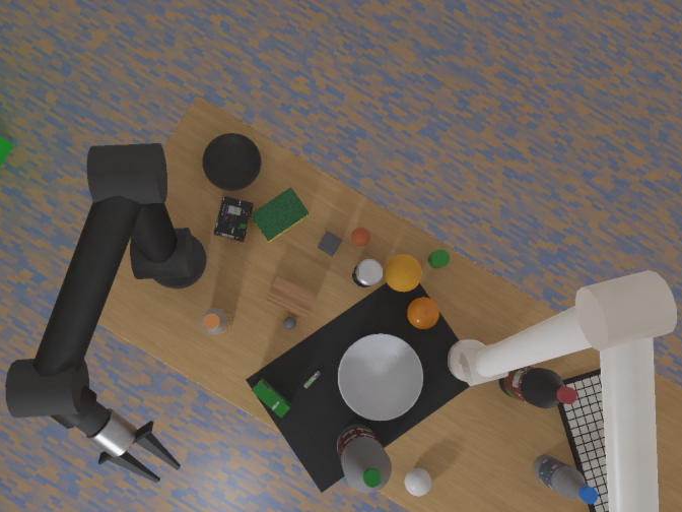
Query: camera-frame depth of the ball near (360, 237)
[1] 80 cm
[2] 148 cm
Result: 2
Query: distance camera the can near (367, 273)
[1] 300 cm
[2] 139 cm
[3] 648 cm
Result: 2
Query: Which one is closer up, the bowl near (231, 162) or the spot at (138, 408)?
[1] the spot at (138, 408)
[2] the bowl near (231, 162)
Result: 2
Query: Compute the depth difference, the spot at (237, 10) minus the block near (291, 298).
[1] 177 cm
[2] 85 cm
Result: 2
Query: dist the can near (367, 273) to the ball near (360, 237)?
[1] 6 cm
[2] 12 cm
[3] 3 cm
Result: 2
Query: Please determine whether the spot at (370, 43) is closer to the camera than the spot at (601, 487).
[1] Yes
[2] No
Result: 2
